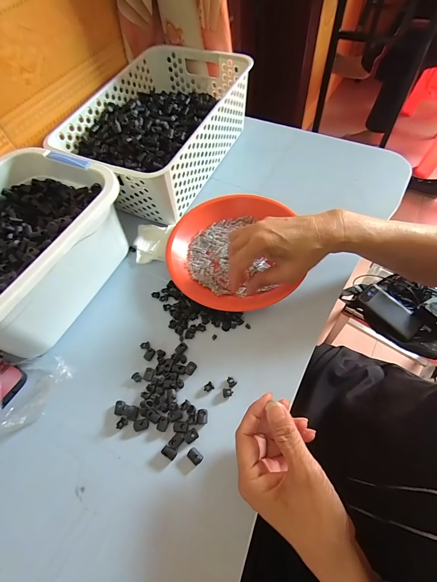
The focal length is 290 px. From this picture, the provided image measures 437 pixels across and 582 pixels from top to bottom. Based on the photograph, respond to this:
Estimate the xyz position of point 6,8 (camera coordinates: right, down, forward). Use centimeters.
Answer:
(-24.6, -32.8, 33.7)

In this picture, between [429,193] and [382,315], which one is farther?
[429,193]

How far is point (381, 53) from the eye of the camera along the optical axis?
116.6cm

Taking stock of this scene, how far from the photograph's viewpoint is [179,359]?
0.35 m

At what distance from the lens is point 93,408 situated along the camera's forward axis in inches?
12.86

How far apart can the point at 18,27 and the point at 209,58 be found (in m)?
0.28

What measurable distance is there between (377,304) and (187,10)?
2.338 ft

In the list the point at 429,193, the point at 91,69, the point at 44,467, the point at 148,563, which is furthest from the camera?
the point at 429,193

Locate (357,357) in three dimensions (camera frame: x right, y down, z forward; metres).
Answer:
(0.254, 0.122, 0.534)

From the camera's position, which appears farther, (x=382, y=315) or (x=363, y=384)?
(x=382, y=315)

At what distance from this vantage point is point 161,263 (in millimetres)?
430

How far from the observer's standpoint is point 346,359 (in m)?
0.52

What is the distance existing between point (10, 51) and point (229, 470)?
1.797 feet

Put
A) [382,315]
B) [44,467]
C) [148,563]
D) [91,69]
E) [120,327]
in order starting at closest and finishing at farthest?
1. [148,563]
2. [44,467]
3. [120,327]
4. [91,69]
5. [382,315]

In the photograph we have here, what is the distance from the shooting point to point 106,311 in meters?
0.39

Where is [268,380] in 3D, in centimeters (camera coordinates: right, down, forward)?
(5.7, 10.3, 33.2)

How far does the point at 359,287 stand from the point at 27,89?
776 millimetres

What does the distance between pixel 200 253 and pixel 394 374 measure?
0.35 metres

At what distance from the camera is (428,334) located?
703 mm

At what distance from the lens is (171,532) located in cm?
27.0

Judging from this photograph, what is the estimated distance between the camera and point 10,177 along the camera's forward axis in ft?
1.31

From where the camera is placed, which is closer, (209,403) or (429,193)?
(209,403)

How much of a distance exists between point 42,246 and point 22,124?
207mm
